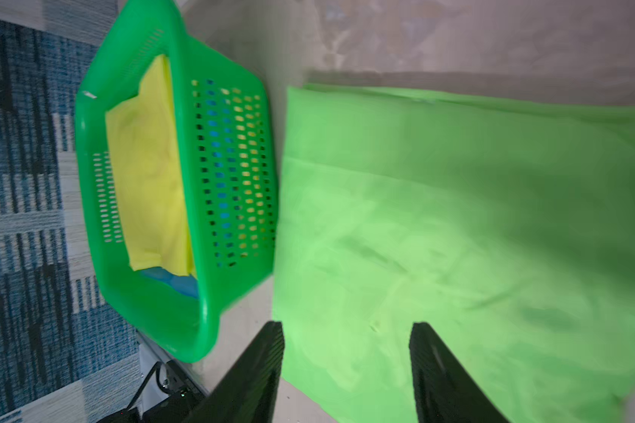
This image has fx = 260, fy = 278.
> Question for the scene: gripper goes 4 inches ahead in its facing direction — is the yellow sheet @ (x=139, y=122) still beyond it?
Yes.
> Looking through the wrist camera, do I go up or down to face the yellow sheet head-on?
Up.
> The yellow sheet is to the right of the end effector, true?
No.
